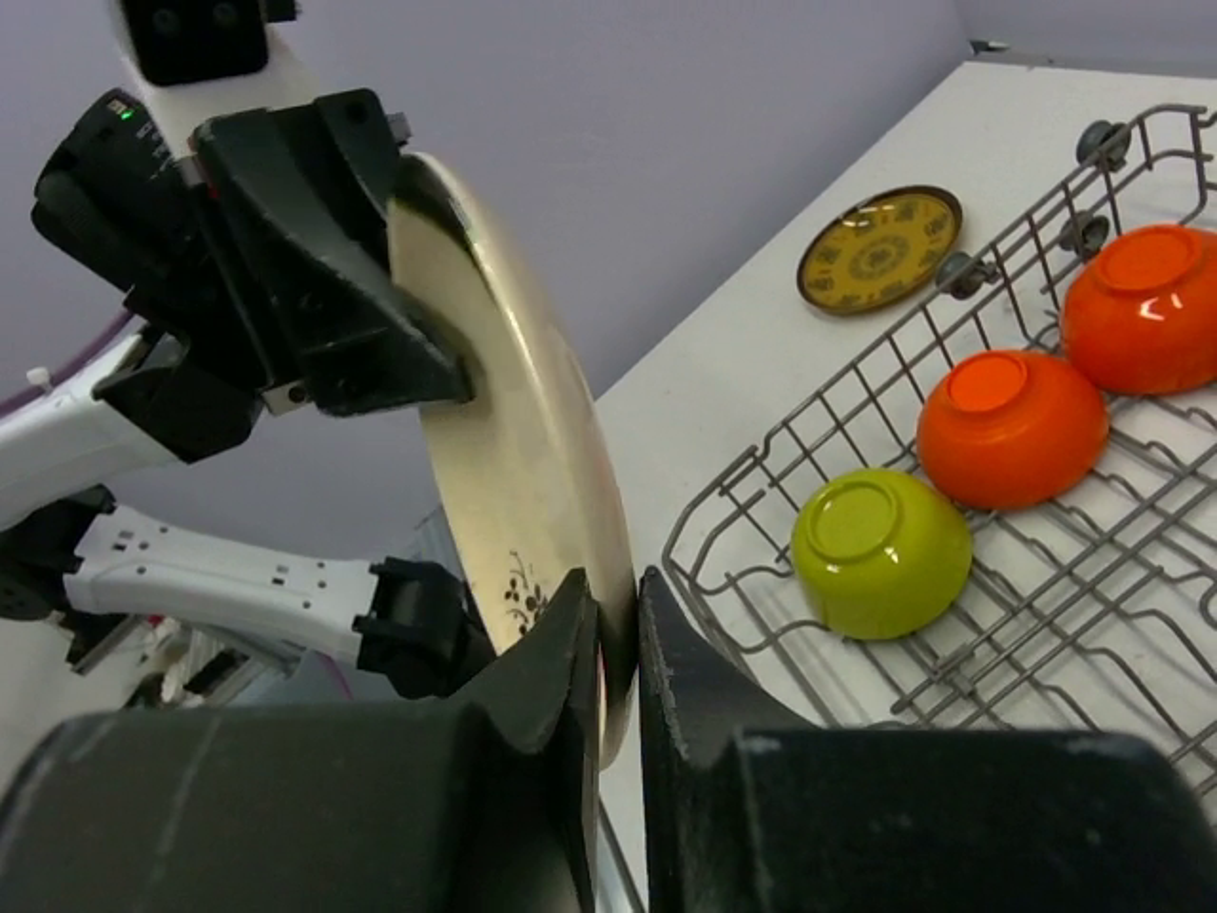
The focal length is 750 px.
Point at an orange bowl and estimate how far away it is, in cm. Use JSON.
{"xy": [1012, 428], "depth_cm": 43.2}
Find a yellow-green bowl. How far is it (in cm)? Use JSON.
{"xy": [881, 546], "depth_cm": 43.4}
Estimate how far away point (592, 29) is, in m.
0.683
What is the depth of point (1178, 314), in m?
0.414
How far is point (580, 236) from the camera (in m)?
0.776
